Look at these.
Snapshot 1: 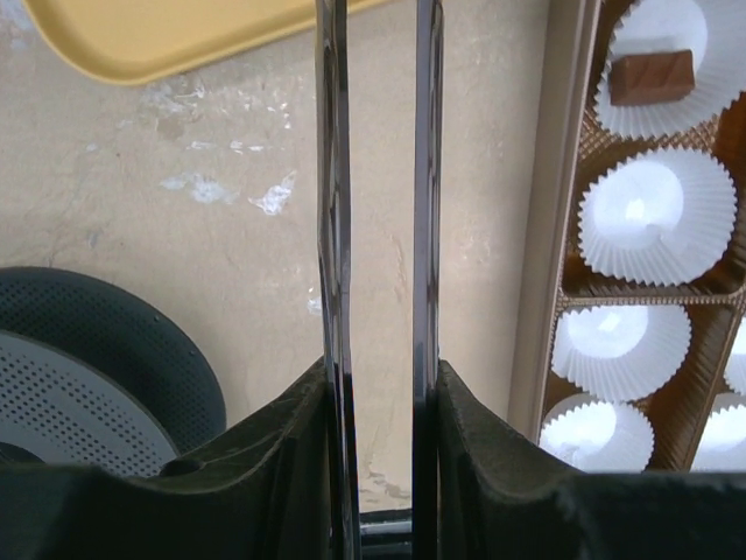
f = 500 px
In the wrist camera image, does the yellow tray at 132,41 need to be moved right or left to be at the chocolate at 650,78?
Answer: Right.
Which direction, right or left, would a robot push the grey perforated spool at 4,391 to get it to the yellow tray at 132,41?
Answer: Right.
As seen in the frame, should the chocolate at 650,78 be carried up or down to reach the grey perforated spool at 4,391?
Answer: Down.
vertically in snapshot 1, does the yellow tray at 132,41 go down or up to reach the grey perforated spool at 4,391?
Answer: Down.
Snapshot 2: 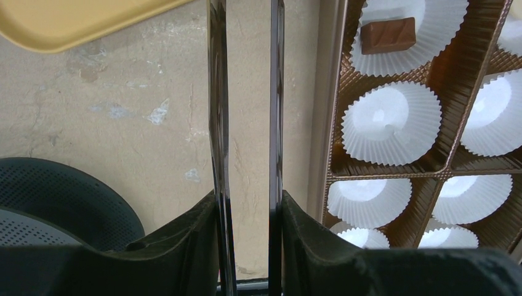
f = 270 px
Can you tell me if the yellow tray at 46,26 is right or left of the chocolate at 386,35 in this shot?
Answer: Left.
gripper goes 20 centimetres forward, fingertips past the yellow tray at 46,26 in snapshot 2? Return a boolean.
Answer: True
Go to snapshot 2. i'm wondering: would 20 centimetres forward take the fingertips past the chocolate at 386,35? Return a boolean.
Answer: True
